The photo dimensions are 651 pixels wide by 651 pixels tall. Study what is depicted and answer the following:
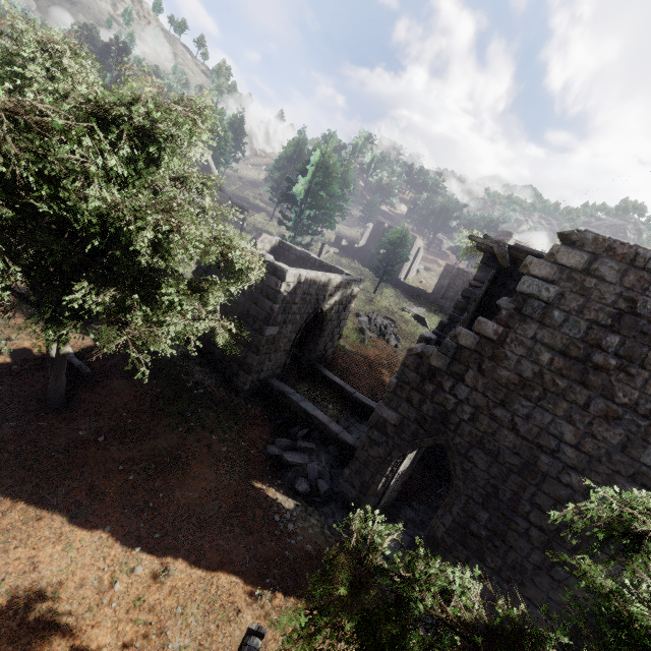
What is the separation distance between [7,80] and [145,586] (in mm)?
10015

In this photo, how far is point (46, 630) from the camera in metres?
5.35

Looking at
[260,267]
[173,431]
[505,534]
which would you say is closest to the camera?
[260,267]

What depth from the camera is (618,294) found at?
6.45 m

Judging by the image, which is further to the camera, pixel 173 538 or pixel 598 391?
pixel 173 538

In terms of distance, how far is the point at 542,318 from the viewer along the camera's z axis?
714 centimetres

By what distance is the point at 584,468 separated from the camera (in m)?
6.90

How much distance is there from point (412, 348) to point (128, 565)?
309 inches

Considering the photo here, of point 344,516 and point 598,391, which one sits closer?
point 598,391

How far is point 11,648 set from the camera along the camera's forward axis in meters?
5.03

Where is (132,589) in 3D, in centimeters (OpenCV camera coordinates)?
(-371, 508, 626)

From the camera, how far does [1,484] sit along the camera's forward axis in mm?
6695

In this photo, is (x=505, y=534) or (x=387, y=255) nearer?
(x=505, y=534)

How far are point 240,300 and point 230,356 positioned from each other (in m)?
2.23

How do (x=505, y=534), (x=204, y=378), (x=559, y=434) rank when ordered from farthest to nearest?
(x=204, y=378) > (x=505, y=534) > (x=559, y=434)

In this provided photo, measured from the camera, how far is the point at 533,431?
24.1 ft

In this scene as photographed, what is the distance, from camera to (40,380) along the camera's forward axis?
30.8 ft

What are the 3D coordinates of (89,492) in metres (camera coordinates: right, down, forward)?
(-5.27, 3.73, 7.25)

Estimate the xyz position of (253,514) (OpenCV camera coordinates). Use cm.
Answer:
(-185, 487, 841)

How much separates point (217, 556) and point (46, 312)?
20.8 ft

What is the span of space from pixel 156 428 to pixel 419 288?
1643 inches

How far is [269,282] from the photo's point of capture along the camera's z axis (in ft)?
36.8

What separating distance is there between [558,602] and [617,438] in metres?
4.04
